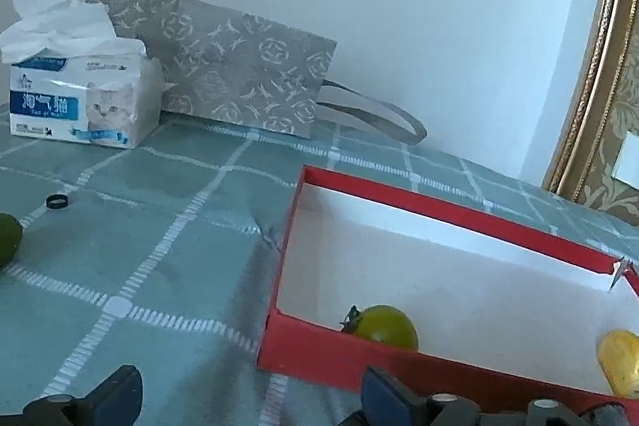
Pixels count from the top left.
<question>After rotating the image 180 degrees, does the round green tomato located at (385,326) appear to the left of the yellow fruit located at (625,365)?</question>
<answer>no</answer>
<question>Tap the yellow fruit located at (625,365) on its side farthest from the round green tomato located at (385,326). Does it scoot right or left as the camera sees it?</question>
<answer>left</answer>
